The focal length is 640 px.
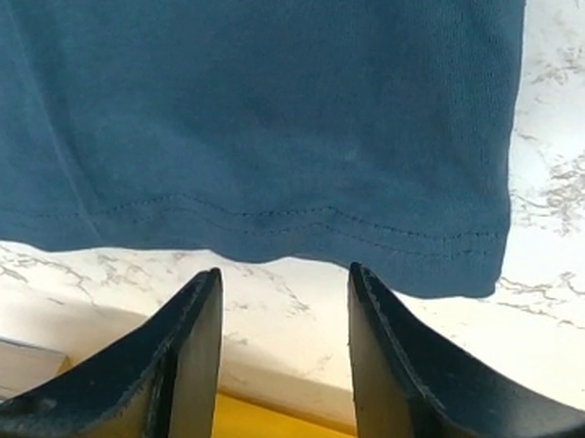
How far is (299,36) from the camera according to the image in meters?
0.159

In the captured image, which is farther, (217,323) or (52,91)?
(52,91)

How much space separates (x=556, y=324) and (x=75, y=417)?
184mm

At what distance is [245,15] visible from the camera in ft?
0.522

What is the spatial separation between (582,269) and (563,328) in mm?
29

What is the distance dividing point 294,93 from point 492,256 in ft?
0.244

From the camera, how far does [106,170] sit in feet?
0.664

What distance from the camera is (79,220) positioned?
8.90 inches

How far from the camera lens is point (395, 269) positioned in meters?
0.197

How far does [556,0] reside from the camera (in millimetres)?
141

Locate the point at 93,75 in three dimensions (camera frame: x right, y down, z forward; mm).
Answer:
(-57, -41, 181)

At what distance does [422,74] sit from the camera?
156 mm

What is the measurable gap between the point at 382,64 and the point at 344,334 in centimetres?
12.0

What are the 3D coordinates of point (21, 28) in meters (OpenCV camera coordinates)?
(-0.075, -0.053, 0.173)

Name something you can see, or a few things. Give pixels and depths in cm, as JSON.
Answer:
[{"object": "hem", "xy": [297, 238], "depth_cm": 20.3}]

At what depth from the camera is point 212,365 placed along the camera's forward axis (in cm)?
12.7

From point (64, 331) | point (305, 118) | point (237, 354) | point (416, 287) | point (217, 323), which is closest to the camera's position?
point (217, 323)

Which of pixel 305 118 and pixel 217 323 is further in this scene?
pixel 305 118
